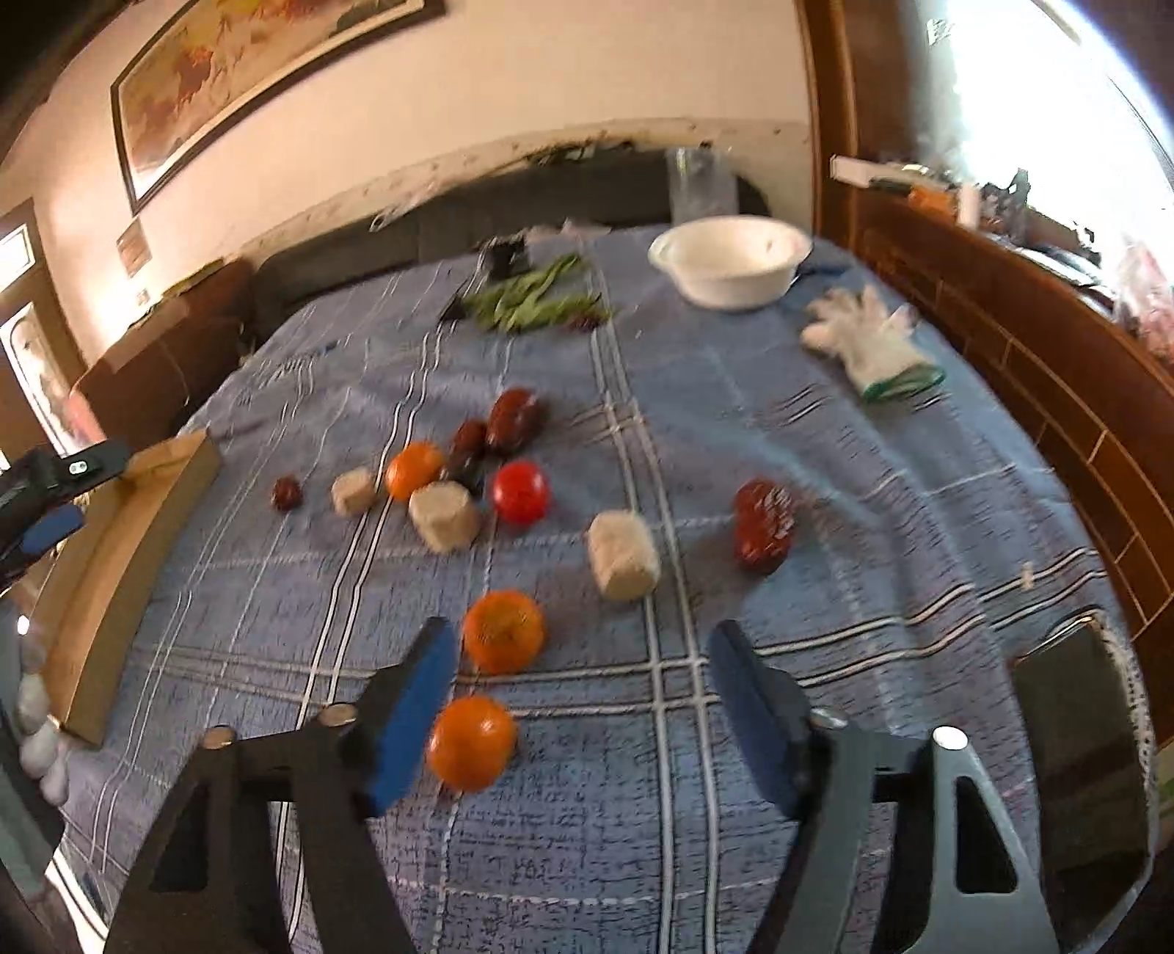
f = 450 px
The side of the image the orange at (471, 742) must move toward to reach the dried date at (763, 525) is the right.
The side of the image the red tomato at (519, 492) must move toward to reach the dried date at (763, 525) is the right.
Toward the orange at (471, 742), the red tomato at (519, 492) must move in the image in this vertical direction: down.
